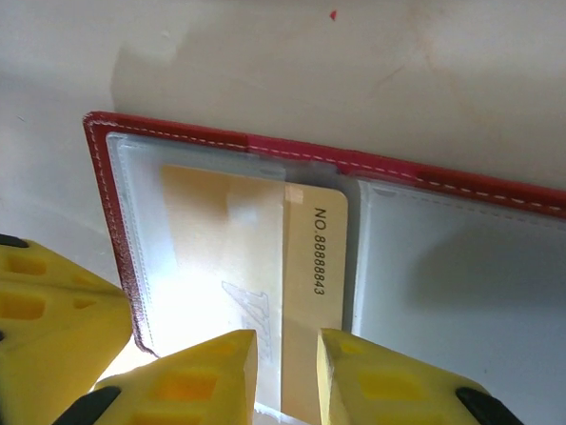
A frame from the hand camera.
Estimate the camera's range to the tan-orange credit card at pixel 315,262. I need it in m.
about 0.096 m
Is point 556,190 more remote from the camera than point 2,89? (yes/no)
no
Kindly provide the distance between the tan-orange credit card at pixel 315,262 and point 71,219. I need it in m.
about 0.111 m
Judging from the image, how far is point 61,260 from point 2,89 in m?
about 0.076 m
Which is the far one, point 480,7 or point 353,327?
point 353,327
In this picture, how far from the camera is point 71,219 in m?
about 0.153 m
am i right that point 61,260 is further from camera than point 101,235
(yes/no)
no
